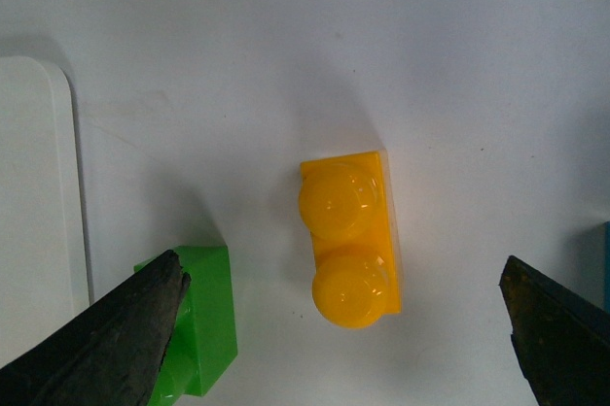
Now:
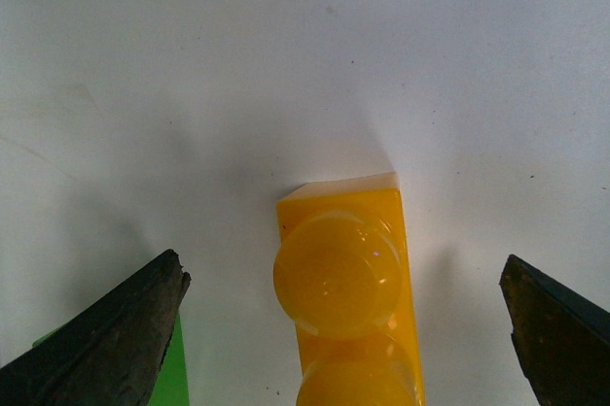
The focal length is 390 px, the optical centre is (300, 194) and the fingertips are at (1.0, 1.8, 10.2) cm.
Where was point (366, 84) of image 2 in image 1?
[363, 86]
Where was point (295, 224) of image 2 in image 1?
[312, 175]
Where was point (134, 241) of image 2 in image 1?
[196, 203]
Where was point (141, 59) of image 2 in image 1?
[204, 72]
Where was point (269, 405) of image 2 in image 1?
[295, 327]
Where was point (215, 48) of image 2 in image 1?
[257, 63]
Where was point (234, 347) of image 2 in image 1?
[269, 282]
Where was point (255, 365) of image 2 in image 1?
[284, 295]
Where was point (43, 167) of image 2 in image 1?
[131, 151]
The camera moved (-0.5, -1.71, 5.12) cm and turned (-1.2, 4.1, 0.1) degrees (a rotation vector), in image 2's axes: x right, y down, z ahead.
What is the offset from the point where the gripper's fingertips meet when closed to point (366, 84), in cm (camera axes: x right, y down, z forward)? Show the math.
Same point in image 1: (363, 86)
Lens distortion: small
Without the rotation = (363, 86) rotated by (1.2, -4.1, -0.1) degrees = (335, 78)
Parallax in x = 335 - 366 = -31 px
Pixels from centre = 335 - 300 = 35 px
Depth = (focal length * move right - pixels from centre * move ahead) / parallax = (390 * (-0.5) - 35 * 5.12) / (-31) = (-195 - 179.2) / (-31) = -374.2 / (-31) = 12.1 cm
Right of the camera = (x - centre x) * depth / focal length = (366 - 300) * 12.1 / 390 = 2.0 cm
Down from the camera = (y - centre y) * depth / focal length = (84 - 194) * 12.1 / 390 = -3.4 cm
Offset = (right, down, depth) - fingertips = (2.0, -3.4, 12.1) - (1.0, 1.8, 10.2) = (1.0, -5.2, 1.9) cm
If I closed now, would that point be between the fingertips? no
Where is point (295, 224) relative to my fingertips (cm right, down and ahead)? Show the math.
Same point in image 1: (312, 175)
Lens distortion: small
Without the rotation = (312, 175) rotated by (1.2, -4.1, -0.1) degrees = (284, 167)
Parallax in y = 167 - 224 = -57 px
Pixels from centre = 167 - 194 = -27 px
Depth = (focal length * move down - pixels from centre * move ahead) / parallax = (390 * (-1.71) - (-27) * 5.12) / (-57) = (-666.9 - (-138.24)) / (-57) = -528.66 / (-57) = 9.3 cm
Right of the camera = (x - centre x) * depth / focal length = (295 - 300) * 9.3 / 390 = -0.1 cm
Down from the camera = (y - centre y) * depth / focal length = (224 - 194) * 9.3 / 390 = 0.7 cm
Offset = (right, down, depth) - fingertips = (-0.1, 0.7, 9.3) - (1.0, 1.8, 10.2) = (-1.1, -1.1, -0.9) cm
If I closed now, would that point be between the fingertips? maybe
